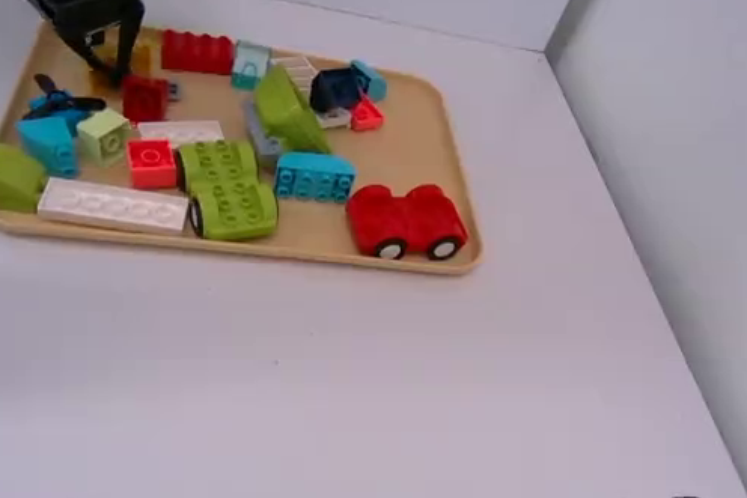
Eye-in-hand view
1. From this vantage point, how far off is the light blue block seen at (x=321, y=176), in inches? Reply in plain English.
Looking through the camera, the light blue block seen at (x=321, y=176) is about 18.5 in away.
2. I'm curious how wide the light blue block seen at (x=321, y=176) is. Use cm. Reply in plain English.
The span of the light blue block seen at (x=321, y=176) from edge to edge is 3.6 cm.
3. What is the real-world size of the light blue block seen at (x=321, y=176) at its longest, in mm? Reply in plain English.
The true length of the light blue block seen at (x=321, y=176), not its pixel size, is 62 mm.
